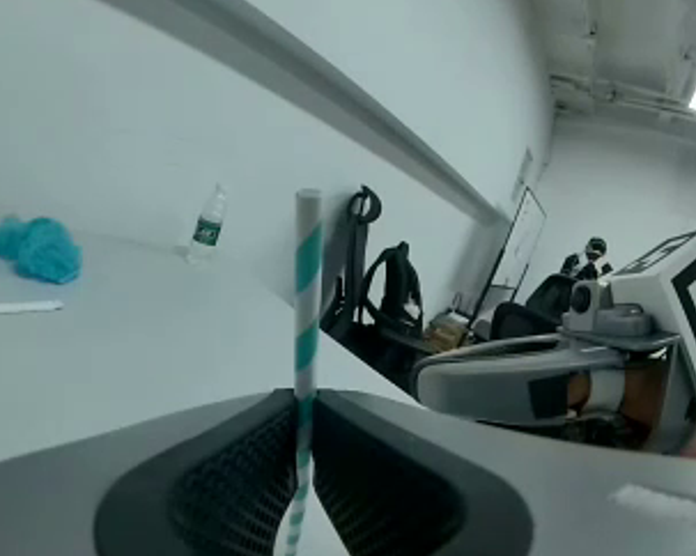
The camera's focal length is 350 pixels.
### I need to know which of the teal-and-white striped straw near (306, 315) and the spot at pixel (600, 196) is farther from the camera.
It would be the spot at pixel (600, 196).

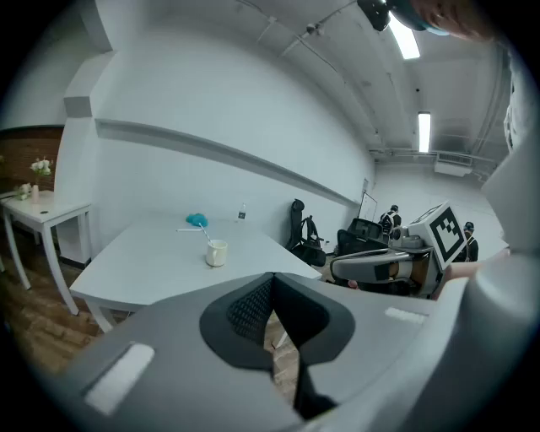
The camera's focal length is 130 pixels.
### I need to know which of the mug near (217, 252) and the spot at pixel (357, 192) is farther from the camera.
It would be the spot at pixel (357, 192).

